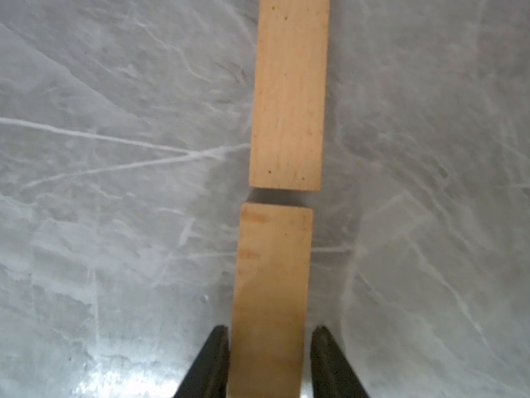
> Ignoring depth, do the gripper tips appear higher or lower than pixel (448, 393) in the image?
higher
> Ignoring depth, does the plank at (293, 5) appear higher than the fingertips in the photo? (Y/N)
Y
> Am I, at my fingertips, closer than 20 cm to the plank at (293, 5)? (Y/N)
Y
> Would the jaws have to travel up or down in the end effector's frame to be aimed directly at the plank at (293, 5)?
up
